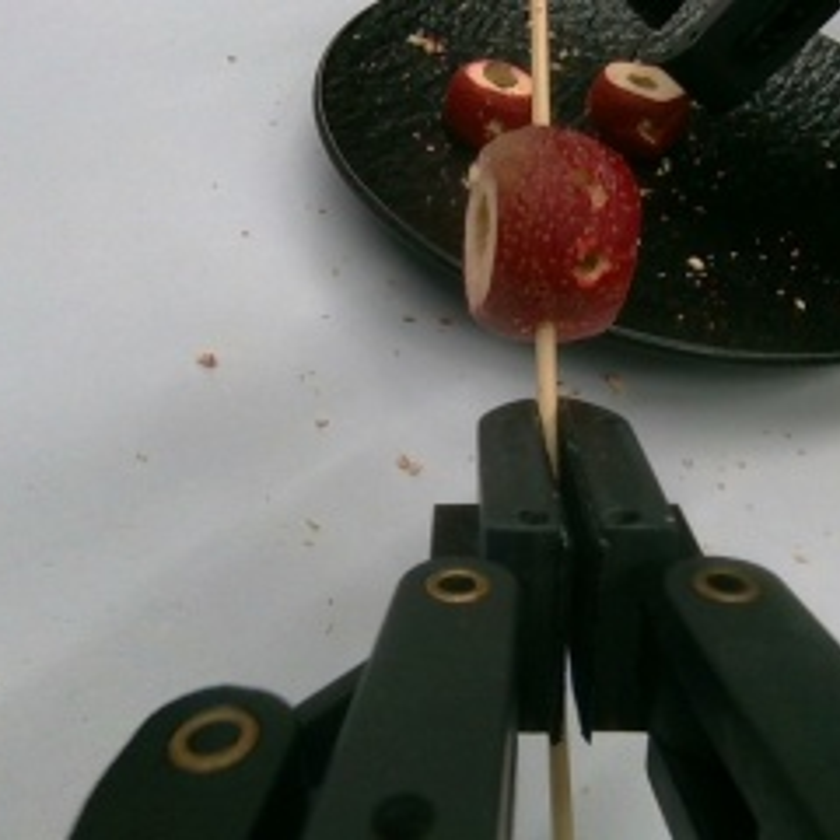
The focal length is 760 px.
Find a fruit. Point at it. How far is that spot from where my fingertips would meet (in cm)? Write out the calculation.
Where the fingertips would meet: pixel (534, 471), depth ≈ 11.4 cm
Fruit: pixel (554, 187), depth ≈ 8.3 cm
Forward = object depth - fingertip depth = 8.3 - 11.4 = -3.1 cm
Right of the fingertips ≈ 0.0 cm
Down from the fingertips ≈ -3.3 cm
Straight-line distance = √(forward² + right² + down²) = √((-3.1)² + 0.0² + (-3.3)²) = 4.5 cm
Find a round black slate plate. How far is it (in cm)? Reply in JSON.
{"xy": [820, 250], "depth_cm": 21.9}
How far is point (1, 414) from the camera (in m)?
0.161
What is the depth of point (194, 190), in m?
0.216
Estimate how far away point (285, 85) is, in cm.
25.8
